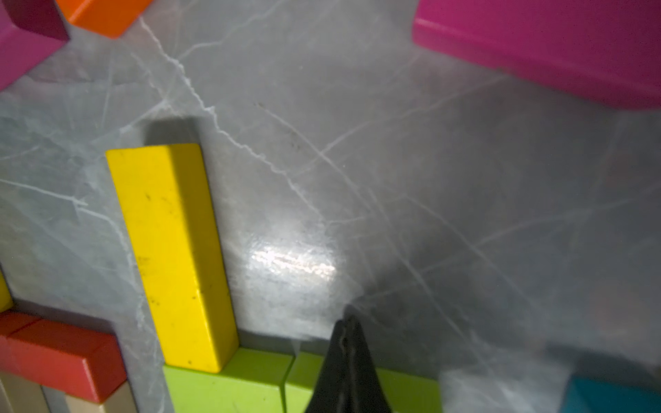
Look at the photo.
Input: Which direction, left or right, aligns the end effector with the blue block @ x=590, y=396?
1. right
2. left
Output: 1
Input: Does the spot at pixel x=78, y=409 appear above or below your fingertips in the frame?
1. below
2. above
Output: 1
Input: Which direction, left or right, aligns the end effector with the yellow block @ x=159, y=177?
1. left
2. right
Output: 1
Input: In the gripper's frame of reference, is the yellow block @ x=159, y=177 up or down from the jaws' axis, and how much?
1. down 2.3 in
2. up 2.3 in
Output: 2
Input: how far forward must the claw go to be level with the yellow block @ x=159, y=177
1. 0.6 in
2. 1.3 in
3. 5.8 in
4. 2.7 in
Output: 1
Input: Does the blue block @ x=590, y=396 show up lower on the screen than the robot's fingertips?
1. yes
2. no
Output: 1
